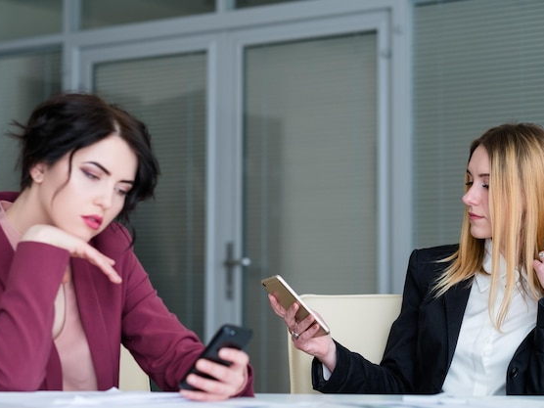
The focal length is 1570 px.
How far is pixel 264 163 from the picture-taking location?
762 centimetres

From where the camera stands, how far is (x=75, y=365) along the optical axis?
3.04m

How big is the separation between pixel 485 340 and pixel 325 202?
3456 mm

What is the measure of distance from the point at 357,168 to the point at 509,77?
0.91 meters

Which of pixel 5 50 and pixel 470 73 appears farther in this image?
pixel 5 50

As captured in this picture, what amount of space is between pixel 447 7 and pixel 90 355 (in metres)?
4.16

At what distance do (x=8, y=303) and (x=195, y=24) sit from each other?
530 cm

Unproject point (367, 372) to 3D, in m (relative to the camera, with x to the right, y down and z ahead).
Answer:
(0.24, 0.42, 3.90)

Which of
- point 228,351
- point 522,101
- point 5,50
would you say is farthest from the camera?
point 5,50

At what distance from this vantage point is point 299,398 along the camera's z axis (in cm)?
269

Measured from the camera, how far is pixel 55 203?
2.85 metres

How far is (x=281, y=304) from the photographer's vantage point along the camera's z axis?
11.7ft

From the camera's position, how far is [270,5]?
24.8 ft

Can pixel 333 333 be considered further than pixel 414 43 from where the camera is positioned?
No

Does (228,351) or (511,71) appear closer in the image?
(228,351)

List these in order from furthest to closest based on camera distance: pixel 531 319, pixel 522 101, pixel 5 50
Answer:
pixel 5 50 → pixel 522 101 → pixel 531 319

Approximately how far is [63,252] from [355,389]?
1.32m

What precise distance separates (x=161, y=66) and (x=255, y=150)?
2.68 ft

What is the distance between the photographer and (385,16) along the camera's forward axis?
7085mm

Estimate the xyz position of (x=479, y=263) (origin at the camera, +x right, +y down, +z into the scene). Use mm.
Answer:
(555, 159, 4196)

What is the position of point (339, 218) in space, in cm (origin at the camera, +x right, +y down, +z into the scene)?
(31, 7, 727)

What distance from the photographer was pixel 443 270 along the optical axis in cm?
426

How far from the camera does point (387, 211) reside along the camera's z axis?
6986 millimetres
